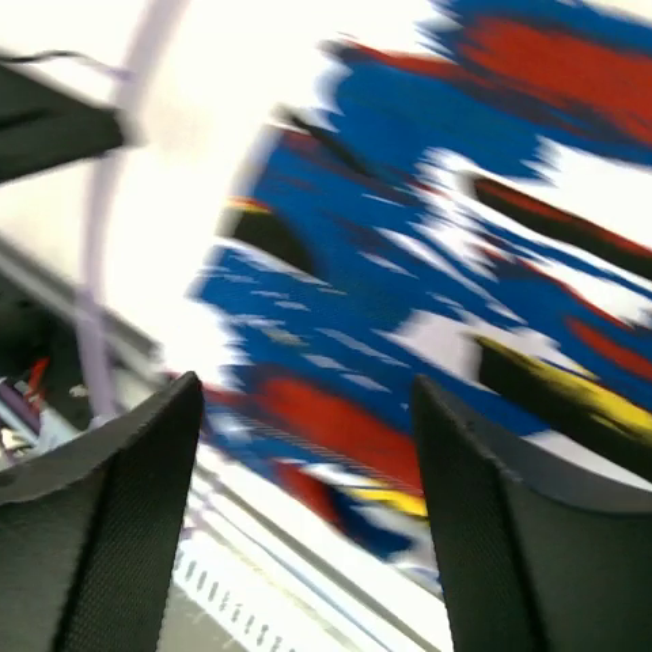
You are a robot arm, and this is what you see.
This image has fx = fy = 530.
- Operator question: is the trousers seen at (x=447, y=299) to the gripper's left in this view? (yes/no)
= No.
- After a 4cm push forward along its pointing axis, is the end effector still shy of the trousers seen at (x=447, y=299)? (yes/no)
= Yes.
